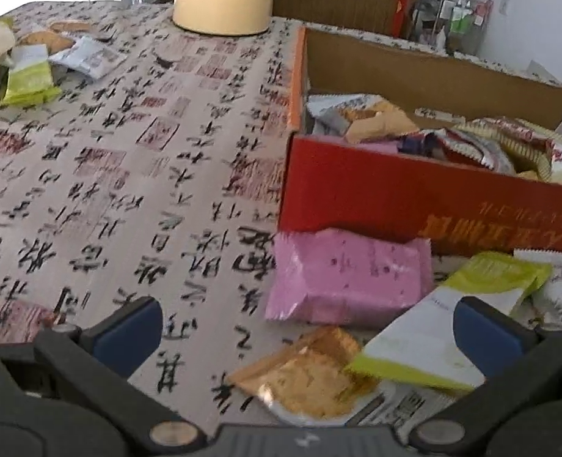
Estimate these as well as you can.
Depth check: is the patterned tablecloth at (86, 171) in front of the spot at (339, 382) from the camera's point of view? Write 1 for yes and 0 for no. 0
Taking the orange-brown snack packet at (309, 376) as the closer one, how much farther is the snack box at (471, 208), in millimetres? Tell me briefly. Estimated 66 millimetres.
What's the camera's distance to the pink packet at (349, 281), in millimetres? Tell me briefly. 229 millimetres from the camera.
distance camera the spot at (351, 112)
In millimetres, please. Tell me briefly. I'd say 339 millimetres.
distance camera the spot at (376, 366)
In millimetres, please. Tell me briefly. The depth is 183 millimetres.
